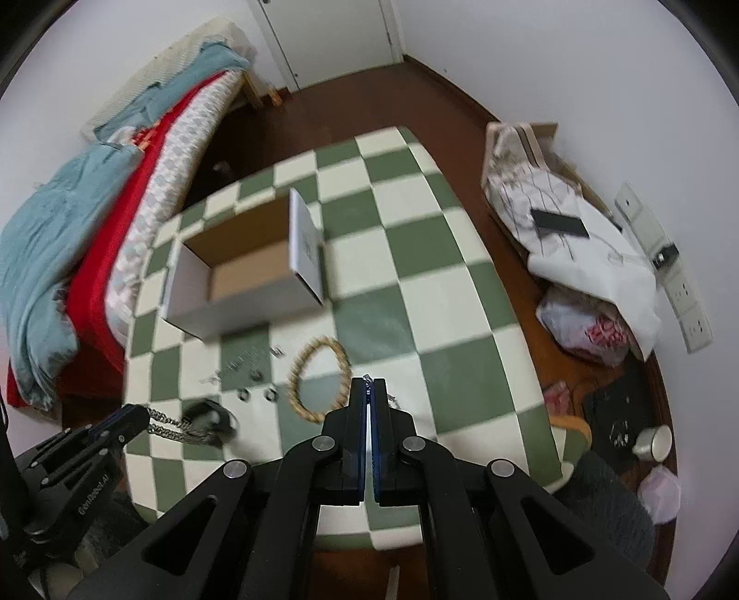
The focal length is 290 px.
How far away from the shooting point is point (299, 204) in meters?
0.28

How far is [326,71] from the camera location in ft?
5.00

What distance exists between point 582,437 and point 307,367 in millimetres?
333

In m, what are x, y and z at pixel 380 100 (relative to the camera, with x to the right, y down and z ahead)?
(0.071, -1.189, 1.261)

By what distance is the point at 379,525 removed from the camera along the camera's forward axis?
19.6 centimetres

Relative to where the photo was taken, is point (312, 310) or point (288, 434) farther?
point (312, 310)

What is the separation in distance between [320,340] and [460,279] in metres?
0.15

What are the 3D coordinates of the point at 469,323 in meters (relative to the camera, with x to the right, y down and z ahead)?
(0.095, 0.009, 0.254)

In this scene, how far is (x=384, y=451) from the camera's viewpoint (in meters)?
0.08

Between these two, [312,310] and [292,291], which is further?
[312,310]

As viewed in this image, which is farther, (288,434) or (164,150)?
(164,150)

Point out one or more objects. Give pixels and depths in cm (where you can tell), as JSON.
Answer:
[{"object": "table", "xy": [434, 286], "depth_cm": 27.6}, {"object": "heavy chain", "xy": [173, 435]}, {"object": "plastic bag", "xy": [590, 327], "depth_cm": 46.7}]

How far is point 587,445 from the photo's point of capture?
24.6cm

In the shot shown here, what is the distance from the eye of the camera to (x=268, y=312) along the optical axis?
28.4cm

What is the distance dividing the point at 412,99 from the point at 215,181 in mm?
1155

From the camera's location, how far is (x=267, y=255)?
0.34 m

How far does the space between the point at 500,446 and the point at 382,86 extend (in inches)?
75.68

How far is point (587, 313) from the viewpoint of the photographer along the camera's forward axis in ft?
1.57
